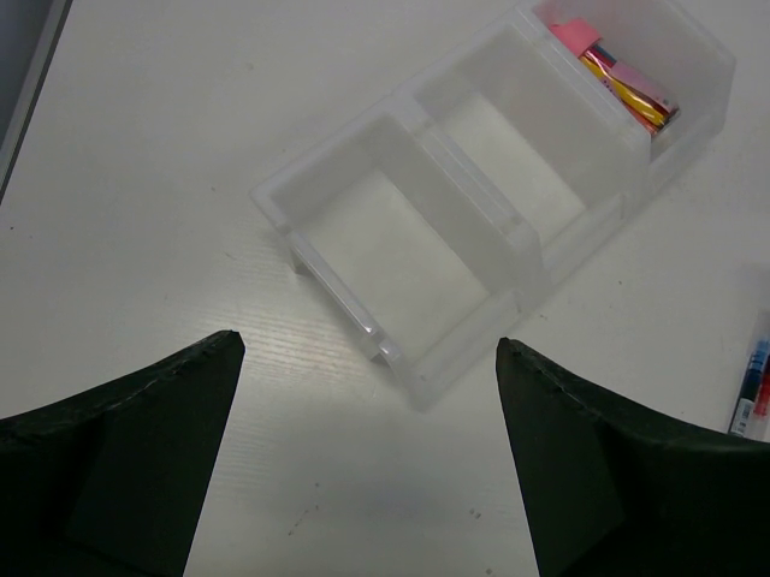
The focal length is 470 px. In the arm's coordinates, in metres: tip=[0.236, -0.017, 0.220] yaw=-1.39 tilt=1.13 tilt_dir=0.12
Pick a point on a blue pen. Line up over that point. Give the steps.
Blue pen: at (752, 379)
Where the gripper would land: (340, 382)
Gap right in the picture ≈ 0.343 m
Gap up in the picture ≈ 0.007 m
Picture right, in the arm's axes = (cos(yaw), sin(yaw)) = (cos(-1.39), sin(-1.39)) = (0.180, -0.984)
Picture up, in the arm's axes = (-sin(yaw), cos(yaw)) = (0.984, 0.180)
Move = gap right × picture right + gap up × picture up = 0.343 × (0.180, -0.984) + 0.007 × (0.984, 0.180) = (0.069, -0.336) m
New position = tip + move = (0.236, -0.017) + (0.069, -0.336) = (0.305, -0.353) m
Length of the move = √(0.069² + (-0.336)²) = 0.343 m
Lined up before the move (within 0.02 m)? 0.343 ≥ 0.02, so no
